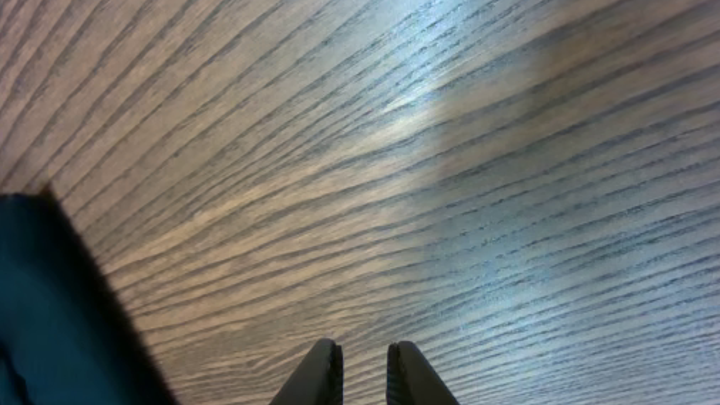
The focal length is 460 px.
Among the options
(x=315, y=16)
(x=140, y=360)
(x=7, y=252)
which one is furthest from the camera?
(x=140, y=360)

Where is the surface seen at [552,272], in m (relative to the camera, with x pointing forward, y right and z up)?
(0.157, 0.066, -0.024)

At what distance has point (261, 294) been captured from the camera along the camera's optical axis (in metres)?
0.201

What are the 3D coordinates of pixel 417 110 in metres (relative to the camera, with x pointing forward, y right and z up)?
(0.147, 0.018, 0.030)

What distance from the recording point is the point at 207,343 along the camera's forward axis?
22.4 cm

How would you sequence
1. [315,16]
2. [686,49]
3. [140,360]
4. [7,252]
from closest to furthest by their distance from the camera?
[686,49] → [315,16] → [7,252] → [140,360]

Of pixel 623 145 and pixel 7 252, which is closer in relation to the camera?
pixel 623 145

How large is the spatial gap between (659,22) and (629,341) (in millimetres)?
105

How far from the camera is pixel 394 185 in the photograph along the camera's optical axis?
6.31 inches

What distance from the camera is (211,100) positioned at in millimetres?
167

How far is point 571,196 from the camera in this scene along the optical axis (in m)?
0.144

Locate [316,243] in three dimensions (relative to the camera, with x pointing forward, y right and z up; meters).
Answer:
(0.181, -0.017, -0.016)

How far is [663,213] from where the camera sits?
0.139m

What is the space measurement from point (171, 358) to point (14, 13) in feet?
0.556

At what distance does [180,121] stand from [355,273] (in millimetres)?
89

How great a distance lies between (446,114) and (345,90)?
0.034 meters

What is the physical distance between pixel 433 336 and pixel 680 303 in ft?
0.280

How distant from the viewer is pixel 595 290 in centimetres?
15.5

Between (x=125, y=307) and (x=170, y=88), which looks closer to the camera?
(x=170, y=88)

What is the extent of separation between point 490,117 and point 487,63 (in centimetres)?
1.6

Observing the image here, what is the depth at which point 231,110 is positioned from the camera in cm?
16.7

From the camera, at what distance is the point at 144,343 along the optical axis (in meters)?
0.239

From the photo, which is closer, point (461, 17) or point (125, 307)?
point (461, 17)
